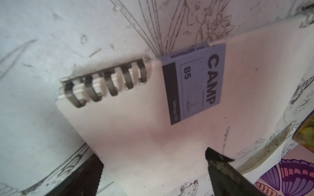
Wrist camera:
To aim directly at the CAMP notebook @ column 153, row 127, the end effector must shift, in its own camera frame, up.
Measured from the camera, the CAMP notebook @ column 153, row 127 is 0.093 m away.
